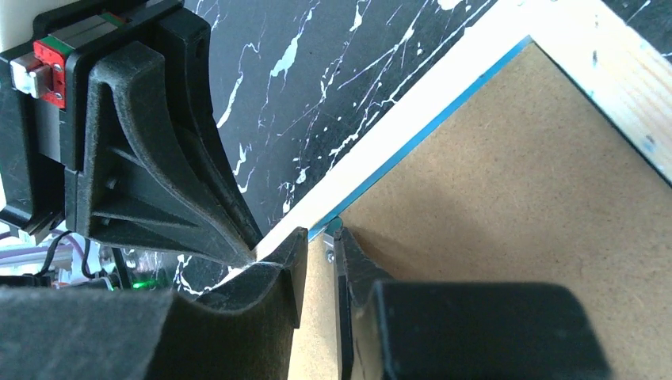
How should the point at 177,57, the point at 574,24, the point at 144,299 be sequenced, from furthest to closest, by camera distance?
1. the point at 177,57
2. the point at 574,24
3. the point at 144,299

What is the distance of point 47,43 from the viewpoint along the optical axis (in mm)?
91

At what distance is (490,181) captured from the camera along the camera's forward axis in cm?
10.9

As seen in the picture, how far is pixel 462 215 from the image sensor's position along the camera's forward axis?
0.116m

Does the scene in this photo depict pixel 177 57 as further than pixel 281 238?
No

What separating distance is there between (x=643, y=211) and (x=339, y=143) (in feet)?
0.384

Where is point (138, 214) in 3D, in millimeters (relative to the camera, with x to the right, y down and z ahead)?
(-88, 10, 152)

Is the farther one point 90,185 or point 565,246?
point 90,185

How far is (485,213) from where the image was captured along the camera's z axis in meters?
0.110

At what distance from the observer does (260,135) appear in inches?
8.50

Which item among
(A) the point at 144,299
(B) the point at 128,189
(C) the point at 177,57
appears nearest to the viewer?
(A) the point at 144,299

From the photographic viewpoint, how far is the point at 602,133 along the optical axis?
8.8 centimetres

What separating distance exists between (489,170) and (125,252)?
17.83 inches

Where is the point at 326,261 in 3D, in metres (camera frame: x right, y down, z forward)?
(-0.005, 0.032, 0.162)

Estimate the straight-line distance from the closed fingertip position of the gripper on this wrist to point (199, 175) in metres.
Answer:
0.060

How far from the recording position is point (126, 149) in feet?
0.412

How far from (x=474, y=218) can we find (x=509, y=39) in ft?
0.180

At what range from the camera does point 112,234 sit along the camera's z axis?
0.531 ft

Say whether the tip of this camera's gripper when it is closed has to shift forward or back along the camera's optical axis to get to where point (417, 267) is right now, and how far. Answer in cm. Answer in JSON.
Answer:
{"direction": "back", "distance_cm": 2.1}

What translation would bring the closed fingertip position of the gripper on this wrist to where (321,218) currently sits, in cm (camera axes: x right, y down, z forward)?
(0.1, -0.6, 0.7)

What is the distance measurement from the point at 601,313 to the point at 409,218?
63mm

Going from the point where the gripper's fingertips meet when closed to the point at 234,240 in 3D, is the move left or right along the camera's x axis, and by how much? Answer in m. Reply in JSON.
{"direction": "left", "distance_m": 0.043}

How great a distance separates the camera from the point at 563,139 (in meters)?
0.094

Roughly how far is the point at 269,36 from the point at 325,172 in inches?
3.81

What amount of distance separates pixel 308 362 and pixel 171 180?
0.110 meters

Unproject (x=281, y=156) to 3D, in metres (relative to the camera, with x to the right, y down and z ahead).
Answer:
(-0.032, -0.022, 0.202)

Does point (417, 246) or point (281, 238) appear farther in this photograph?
point (281, 238)
